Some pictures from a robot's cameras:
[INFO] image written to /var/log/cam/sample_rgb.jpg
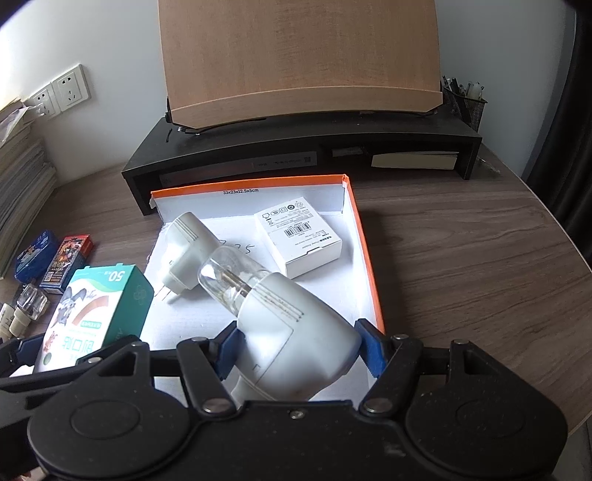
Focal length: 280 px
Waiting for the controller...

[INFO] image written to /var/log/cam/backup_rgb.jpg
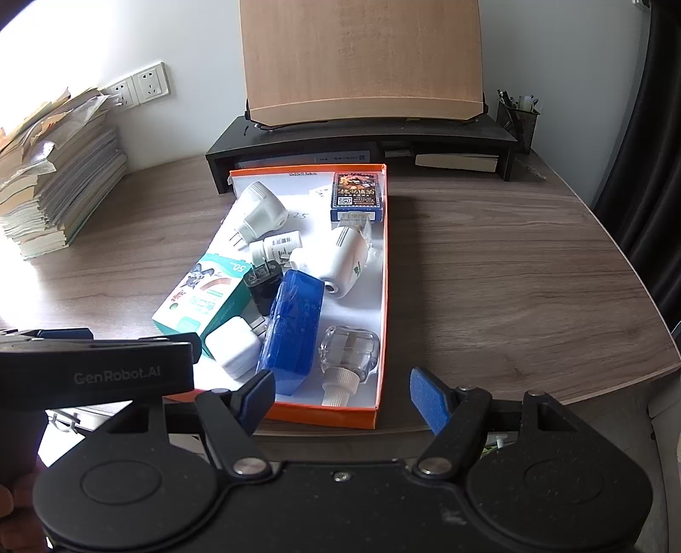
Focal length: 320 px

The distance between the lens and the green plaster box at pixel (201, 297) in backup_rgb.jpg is 290 mm.
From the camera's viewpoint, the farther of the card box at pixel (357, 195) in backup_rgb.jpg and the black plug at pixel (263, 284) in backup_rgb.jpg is the card box.
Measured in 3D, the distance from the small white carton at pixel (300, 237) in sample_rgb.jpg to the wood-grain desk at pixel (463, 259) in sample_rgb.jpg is 180 mm.
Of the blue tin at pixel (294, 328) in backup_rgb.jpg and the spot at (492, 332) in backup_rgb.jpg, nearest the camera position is the blue tin at pixel (294, 328) in backup_rgb.jpg.
